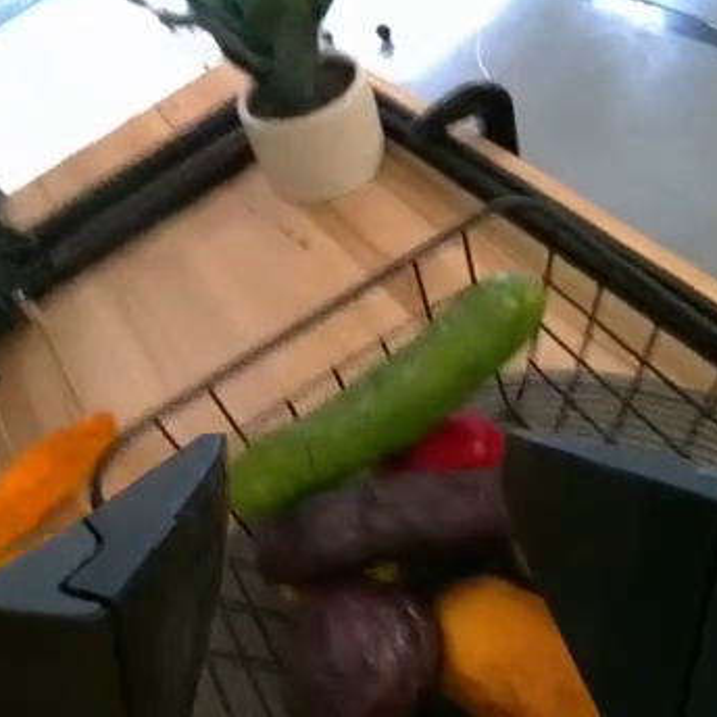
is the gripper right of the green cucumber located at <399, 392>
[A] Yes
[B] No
[B]

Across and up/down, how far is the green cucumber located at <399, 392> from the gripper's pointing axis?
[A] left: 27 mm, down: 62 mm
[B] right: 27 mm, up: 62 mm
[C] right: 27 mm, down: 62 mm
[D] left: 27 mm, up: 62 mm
[C]

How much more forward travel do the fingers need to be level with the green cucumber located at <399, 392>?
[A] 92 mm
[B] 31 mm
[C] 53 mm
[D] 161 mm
[D]

